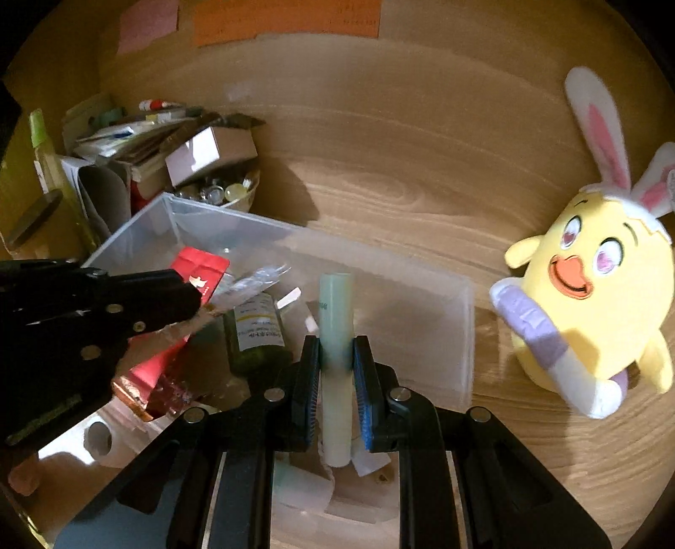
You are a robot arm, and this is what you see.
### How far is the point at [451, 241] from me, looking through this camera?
265 millimetres

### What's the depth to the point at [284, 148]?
251 millimetres

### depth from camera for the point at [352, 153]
236 millimetres

